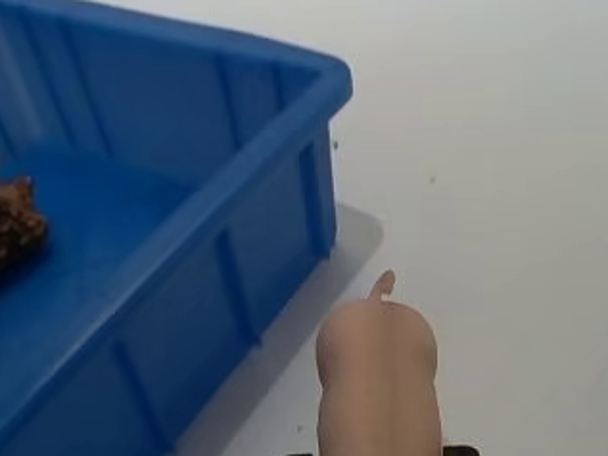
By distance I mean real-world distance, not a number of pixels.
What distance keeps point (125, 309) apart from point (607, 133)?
0.237 meters

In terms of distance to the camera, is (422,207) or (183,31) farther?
(422,207)

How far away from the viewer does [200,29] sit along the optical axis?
28.2cm

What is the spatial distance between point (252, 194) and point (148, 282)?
4.3cm

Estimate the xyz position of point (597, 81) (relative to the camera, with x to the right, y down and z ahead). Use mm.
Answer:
(141, -70, 359)

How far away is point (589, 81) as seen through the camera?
1.180 ft

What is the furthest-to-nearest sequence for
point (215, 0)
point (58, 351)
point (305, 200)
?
point (215, 0) → point (305, 200) → point (58, 351)

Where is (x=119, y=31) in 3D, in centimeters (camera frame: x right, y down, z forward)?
(-6.7, -7.2, 29.0)

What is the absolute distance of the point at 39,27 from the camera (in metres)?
0.314

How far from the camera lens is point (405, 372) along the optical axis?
17.0 centimetres

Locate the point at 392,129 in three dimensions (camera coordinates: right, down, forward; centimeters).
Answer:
(4.1, -4.5, 34.8)

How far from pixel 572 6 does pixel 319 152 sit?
238 mm

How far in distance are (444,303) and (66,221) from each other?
0.158m

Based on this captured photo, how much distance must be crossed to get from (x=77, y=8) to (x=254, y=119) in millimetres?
86

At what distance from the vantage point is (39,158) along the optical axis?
351mm

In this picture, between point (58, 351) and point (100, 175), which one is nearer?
point (58, 351)

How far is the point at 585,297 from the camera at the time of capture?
0.849ft

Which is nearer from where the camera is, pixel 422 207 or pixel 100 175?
pixel 422 207

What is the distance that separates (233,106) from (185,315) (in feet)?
0.320

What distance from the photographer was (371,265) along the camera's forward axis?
282 mm

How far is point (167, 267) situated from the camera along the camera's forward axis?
0.631 feet

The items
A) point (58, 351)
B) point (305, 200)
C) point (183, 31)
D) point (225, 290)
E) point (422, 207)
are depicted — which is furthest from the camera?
point (422, 207)

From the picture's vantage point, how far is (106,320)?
0.178 meters
